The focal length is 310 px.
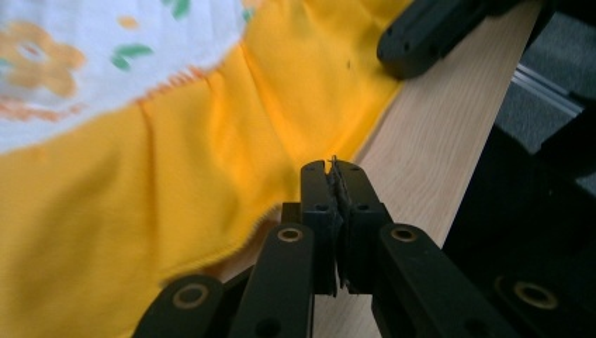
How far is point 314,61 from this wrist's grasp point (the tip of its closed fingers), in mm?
56

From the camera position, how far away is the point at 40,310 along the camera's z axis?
0.079 meters

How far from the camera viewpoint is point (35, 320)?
7.8cm

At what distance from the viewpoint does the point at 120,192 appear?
90mm

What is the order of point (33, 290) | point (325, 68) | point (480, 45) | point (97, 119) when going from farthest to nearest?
point (480, 45)
point (325, 68)
point (97, 119)
point (33, 290)

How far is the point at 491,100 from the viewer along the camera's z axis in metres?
0.151

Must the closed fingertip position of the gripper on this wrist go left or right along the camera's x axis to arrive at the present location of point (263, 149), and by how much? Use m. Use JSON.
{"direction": "left", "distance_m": 0.022}

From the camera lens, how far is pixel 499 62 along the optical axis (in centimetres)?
16.3

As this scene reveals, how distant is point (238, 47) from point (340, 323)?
0.114m

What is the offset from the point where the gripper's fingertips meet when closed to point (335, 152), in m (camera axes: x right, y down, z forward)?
(0.004, -0.012, 0.000)

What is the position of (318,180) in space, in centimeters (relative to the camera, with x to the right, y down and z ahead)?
(0.6, 0.4, 8.8)

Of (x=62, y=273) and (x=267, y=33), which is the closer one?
(x=62, y=273)

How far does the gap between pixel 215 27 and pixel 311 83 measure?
5.0 cm

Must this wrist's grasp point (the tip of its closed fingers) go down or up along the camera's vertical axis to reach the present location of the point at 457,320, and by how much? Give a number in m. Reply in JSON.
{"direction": "down", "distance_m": 0.016}

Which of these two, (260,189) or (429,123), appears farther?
(429,123)

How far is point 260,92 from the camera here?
0.410 ft

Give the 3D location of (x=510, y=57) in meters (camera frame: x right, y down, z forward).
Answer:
(0.118, -0.061, 0.166)

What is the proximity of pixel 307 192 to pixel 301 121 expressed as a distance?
0.038 metres

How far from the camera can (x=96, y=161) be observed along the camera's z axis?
0.089m

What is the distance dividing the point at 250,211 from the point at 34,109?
92mm

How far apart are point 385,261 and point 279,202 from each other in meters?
0.044

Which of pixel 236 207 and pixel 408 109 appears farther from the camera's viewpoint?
pixel 408 109

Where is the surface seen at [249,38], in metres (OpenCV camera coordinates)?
(-0.020, -0.055, 0.129)

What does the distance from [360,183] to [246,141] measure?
0.041m

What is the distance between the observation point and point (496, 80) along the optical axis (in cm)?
15.7

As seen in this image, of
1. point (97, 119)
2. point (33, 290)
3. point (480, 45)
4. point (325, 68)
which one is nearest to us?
point (33, 290)

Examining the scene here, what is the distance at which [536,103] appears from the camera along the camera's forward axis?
2.180 ft
